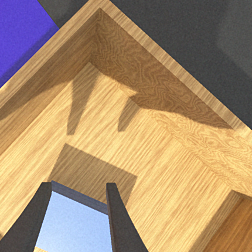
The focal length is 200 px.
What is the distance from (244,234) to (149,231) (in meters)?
0.077

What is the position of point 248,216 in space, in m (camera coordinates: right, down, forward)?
(0.104, 0.078, 0.191)

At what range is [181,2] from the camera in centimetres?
21.7

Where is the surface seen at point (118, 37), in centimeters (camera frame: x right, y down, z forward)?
(-0.6, -5.5, 12.1)

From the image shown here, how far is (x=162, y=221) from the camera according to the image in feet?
0.617

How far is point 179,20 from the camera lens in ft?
0.702

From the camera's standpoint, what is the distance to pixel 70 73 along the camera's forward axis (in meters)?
0.154

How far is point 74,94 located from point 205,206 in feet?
0.535

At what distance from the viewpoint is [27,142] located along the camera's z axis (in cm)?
16.0

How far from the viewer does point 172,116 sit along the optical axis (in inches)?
6.37

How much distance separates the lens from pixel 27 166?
0.159m

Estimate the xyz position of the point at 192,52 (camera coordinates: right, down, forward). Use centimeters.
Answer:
(6.5, -7.6, 21.5)

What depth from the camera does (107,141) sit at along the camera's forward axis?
0.590ft

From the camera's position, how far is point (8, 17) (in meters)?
0.166
